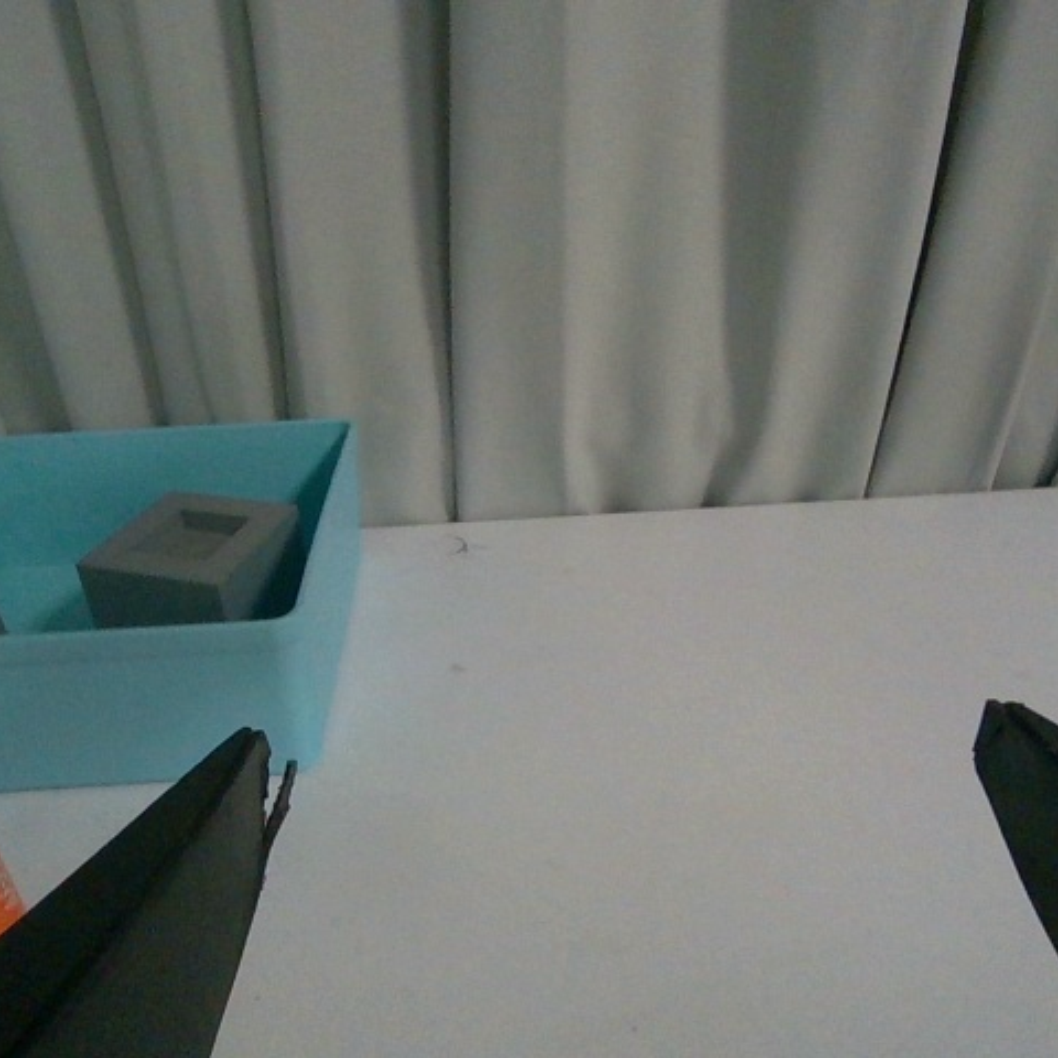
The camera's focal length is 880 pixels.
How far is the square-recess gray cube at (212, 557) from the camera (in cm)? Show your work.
True size ≈ 11.6 cm
Edge pixels: (77, 563), (291, 554)
Size in the image = √((291 - 77)² + (563 - 554)²) = 214 px
Distance = focal length · true size / size in the image = 880 · 11.6 / 214 = 47.7 cm
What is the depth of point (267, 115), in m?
0.513
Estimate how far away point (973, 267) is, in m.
0.582
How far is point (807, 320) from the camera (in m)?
0.603
